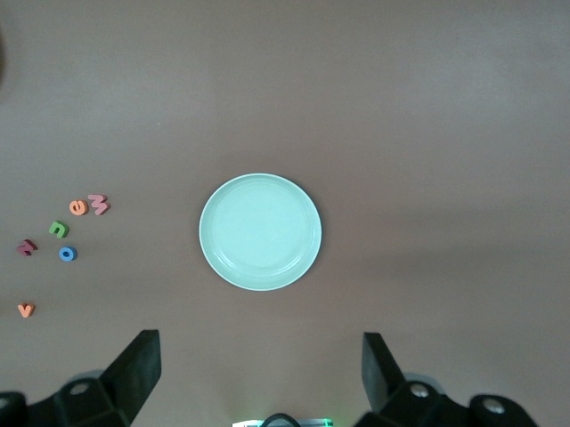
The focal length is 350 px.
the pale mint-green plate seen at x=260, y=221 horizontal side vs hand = Left
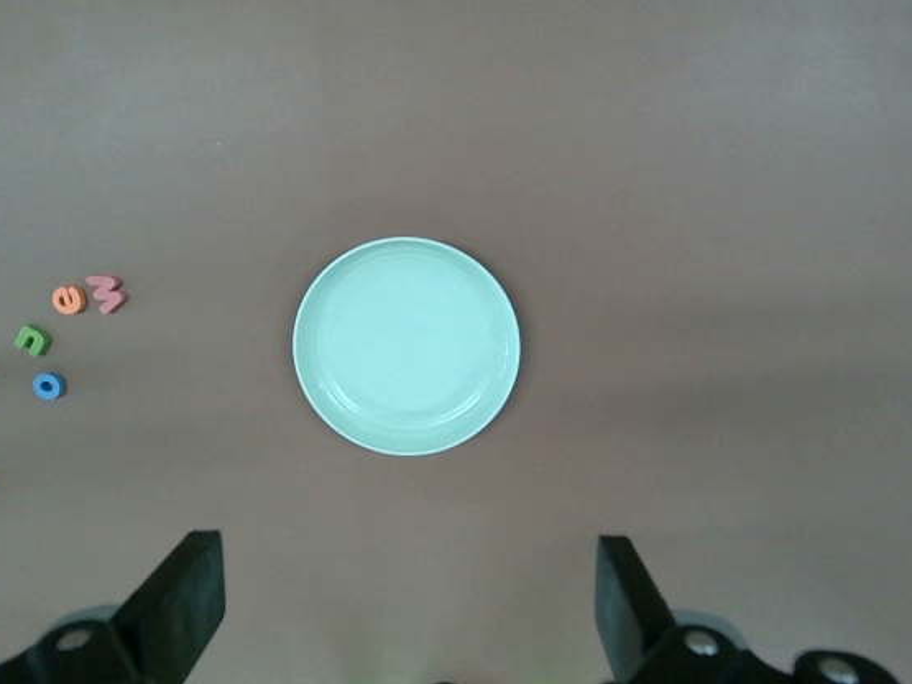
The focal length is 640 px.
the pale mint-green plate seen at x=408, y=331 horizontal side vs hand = Left
